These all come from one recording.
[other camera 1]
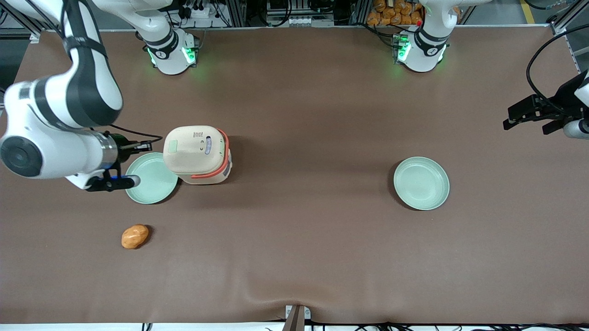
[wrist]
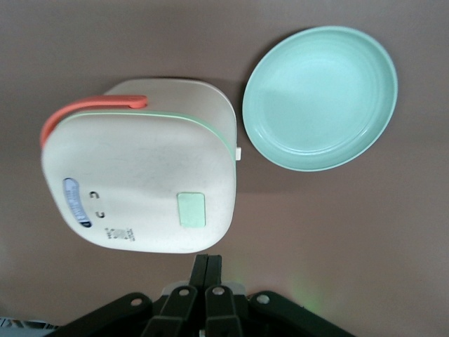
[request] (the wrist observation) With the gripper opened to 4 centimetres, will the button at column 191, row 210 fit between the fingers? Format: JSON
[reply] {"result": true}
